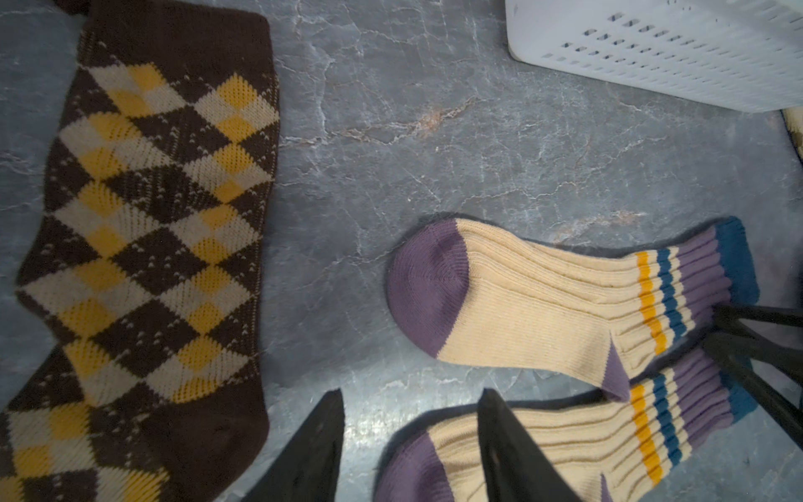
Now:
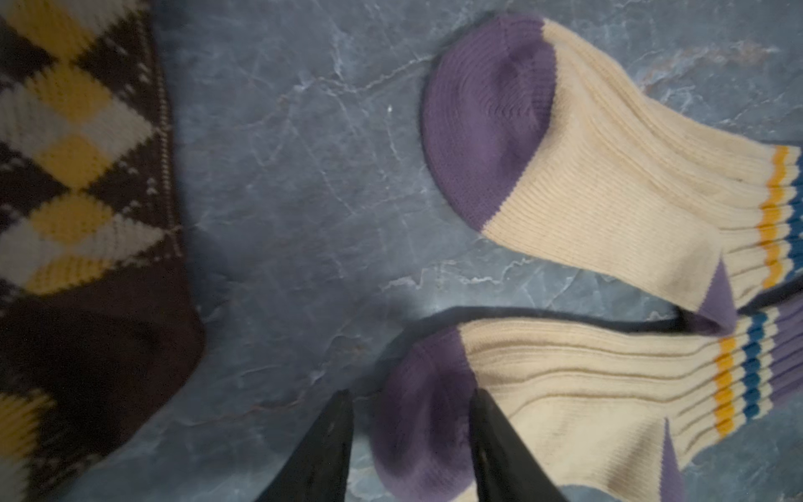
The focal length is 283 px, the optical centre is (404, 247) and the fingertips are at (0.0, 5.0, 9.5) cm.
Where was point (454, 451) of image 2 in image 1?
out of view
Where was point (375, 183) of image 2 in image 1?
[379, 317]
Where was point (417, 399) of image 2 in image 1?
[403, 490]
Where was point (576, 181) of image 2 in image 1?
[496, 310]
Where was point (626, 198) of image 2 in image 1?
[535, 313]
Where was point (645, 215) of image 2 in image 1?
[551, 321]
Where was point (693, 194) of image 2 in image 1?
[581, 301]
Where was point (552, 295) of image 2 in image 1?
[503, 390]
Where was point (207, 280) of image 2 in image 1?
[267, 387]
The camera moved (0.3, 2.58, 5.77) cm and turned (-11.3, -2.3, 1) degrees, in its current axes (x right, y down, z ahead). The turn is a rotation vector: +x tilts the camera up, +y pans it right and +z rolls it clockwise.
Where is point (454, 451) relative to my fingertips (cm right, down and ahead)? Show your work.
Same point in image 1: out of view, so can't triangulate
Estimated depth ≈ 9.8 cm
Right of the camera ≈ 1.7 cm
Down from the camera ≈ 6.6 cm
Offset = (right, down, depth) - fingertips = (1.7, 6.6, 9.8) - (0.0, 5.0, 9.5) = (1.7, 1.6, 0.3) cm
If I closed now, would that point be between the fingertips? maybe
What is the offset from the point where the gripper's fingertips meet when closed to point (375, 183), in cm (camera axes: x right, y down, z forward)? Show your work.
Same point in image 1: (379, 317)
Lens distortion: small, but non-square pixels can throw off triangulation
Estimated depth ≈ 9.8 cm
Right of the camera = (x - centre x) × depth / focal length = (375 - 404) × 9.8 / 283 = -1.0 cm
Down from the camera = (y - centre y) × depth / focal length = (183 - 247) × 9.8 / 283 = -2.2 cm
Offset = (right, down, depth) - fingertips = (-1.0, -2.2, 9.8) - (0.0, 5.0, 9.5) = (-1.0, -7.2, 0.3) cm
If I closed now, would that point be between the fingertips? no
